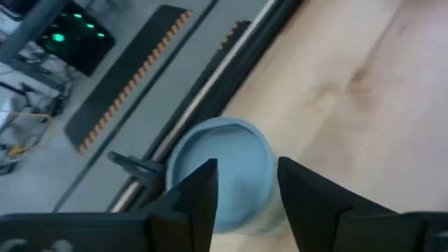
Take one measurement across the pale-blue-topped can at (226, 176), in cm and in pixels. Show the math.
Real size ≈ 6.4 cm
Edge pixels: (226, 117), (226, 232)
Size in the image = 232 - 117 = 115 px
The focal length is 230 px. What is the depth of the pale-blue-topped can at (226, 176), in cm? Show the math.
Depth = focal length × real size / size in the image = 230 × 6.4 / 115 = 12.8 cm
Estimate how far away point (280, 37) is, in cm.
25.9
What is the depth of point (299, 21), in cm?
25.6
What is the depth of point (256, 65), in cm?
25.7
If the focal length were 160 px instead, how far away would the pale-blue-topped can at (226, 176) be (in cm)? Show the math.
Depth = focal length × real size / size in the image = 160 × 6.4 / 115 = 8.9 cm
